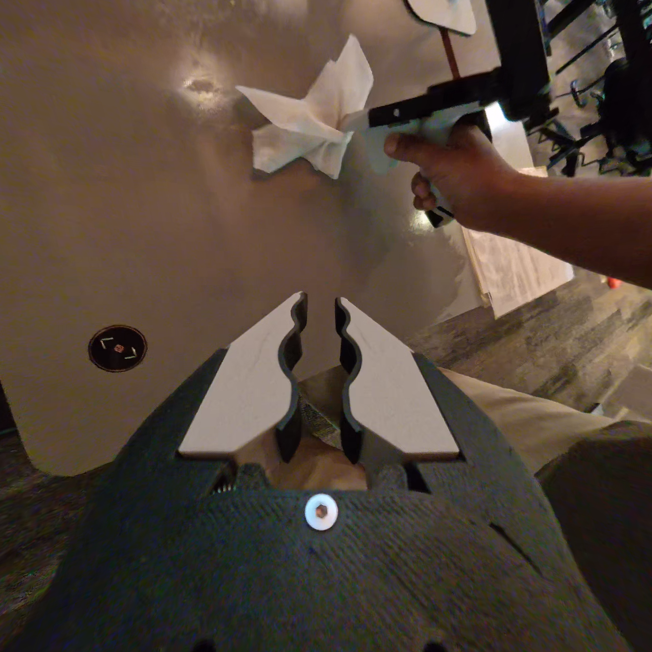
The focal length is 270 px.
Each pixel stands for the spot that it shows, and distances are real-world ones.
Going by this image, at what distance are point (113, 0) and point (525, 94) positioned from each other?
1.112ft

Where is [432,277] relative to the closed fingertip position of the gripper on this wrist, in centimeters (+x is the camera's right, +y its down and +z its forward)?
(14.1, -5.0, 20.9)

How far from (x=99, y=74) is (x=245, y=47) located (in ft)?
0.465

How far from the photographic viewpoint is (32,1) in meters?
0.201

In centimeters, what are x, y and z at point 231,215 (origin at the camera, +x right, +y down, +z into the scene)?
(-8.7, -10.1, 25.1)

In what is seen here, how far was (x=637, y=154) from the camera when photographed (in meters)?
1.564

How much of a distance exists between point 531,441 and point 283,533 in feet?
0.809

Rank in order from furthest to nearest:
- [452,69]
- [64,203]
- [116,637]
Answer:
[452,69], [64,203], [116,637]

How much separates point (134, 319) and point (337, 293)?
18.2 cm

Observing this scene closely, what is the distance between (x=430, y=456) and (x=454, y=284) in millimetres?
362

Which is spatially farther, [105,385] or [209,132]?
[209,132]

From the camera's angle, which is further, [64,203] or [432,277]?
[432,277]

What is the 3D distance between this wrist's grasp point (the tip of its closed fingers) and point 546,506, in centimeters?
11.9

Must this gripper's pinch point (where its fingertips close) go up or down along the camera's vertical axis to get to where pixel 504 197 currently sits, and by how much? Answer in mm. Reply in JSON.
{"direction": "up", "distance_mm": 93}

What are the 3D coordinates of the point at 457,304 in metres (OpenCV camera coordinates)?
(0.183, -0.030, 0.379)

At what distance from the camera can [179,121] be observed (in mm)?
240

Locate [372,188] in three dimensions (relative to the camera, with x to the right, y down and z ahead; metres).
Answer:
(0.057, -0.166, 0.331)

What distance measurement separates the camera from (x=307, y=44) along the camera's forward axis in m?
0.311

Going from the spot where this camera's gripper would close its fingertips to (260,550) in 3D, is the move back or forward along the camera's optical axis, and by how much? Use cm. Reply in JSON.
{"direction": "back", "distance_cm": 10.7}

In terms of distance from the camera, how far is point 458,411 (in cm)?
7.4

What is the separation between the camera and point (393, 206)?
0.344 meters

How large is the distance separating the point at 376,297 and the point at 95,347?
0.259 meters

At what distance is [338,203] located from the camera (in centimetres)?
30.6

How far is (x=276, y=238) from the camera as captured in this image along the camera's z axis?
10.58 inches

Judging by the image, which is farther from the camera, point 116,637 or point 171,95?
point 171,95

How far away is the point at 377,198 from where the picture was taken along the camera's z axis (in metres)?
0.332

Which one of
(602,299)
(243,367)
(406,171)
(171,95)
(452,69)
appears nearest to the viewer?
(243,367)
